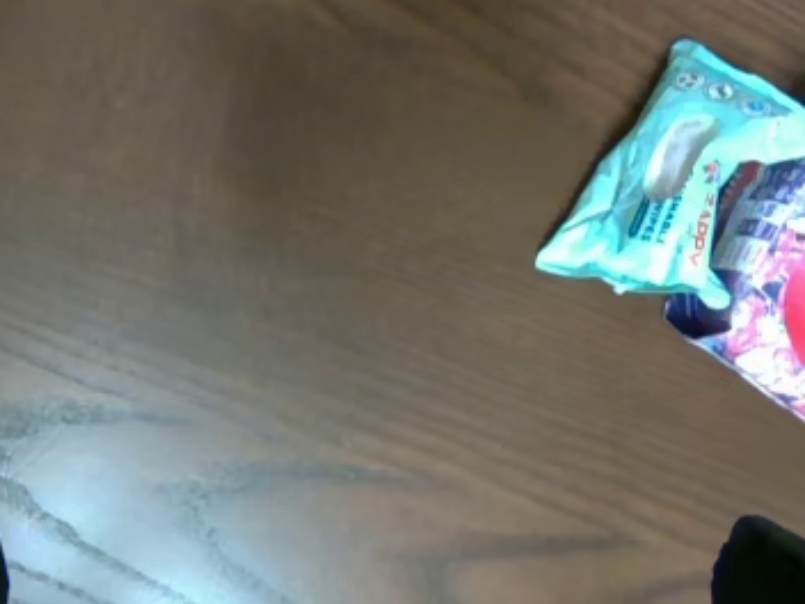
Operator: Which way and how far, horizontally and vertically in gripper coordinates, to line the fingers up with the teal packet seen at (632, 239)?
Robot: right by 11.6 centimetres, then down by 4.5 centimetres
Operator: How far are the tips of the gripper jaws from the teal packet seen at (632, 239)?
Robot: ~25.6 centimetres
